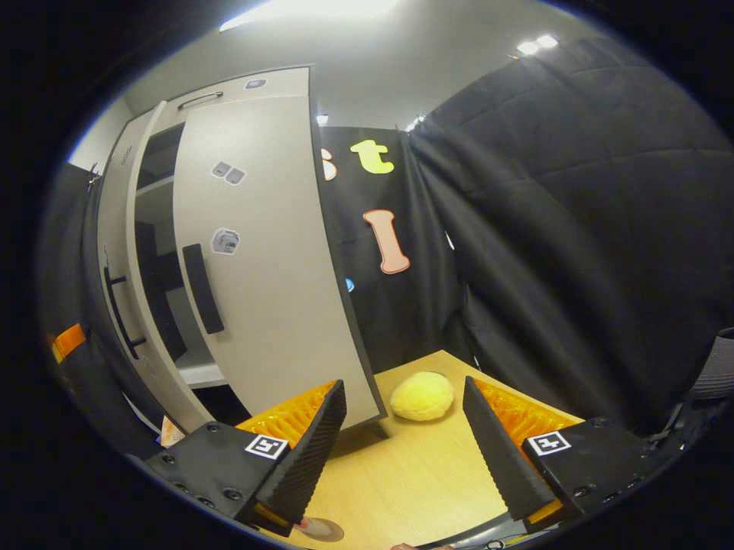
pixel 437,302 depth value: 106.7 cm
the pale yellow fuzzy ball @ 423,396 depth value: 58.6 cm
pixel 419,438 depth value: 51.3 cm
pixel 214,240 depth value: 30.8 cm
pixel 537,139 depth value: 52.7 cm
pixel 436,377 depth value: 64.0 cm
